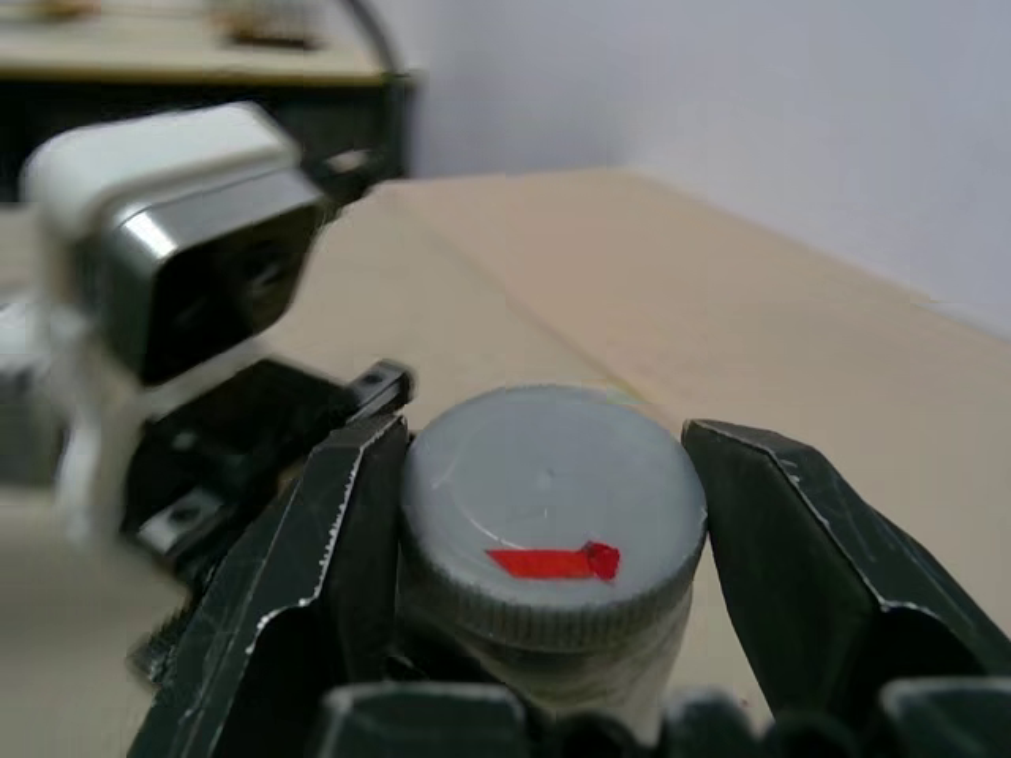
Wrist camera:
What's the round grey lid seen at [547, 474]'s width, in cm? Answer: Around 4.2 cm, I'd say.
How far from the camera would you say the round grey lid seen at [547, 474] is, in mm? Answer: Maybe 92 mm.
